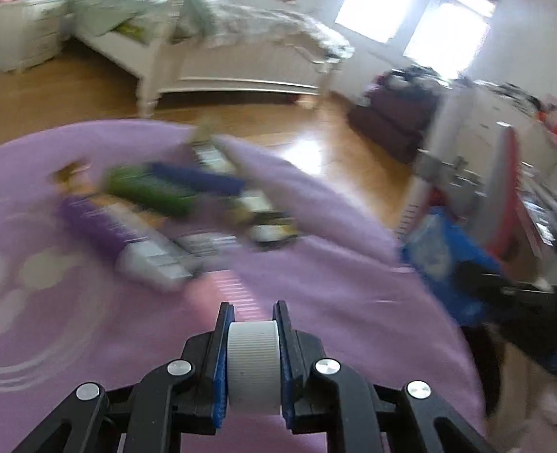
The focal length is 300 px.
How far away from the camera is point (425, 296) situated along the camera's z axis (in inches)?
11.42

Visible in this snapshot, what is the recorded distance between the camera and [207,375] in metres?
0.071

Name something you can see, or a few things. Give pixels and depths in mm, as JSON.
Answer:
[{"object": "white ribbed cap", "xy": [253, 366], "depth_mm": 81}]

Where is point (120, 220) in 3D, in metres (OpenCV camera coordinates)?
(-0.108, -0.005, 0.186)

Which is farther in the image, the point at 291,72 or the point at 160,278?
the point at 291,72

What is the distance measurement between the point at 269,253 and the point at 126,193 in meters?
0.131

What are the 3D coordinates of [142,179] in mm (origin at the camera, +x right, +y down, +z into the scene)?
(-115, -41, 233)

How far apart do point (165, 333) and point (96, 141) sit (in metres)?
0.212

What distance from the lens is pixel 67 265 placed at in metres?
0.160

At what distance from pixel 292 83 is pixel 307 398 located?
250.0 centimetres

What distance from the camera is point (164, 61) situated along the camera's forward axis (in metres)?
1.267

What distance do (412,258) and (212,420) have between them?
5.79 inches

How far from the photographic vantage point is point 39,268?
14.8cm

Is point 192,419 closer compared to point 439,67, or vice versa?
point 192,419

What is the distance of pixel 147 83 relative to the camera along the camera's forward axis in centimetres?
130.1

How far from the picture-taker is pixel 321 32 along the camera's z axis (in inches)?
79.21

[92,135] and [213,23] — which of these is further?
[213,23]

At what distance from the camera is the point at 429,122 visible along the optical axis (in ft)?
8.367
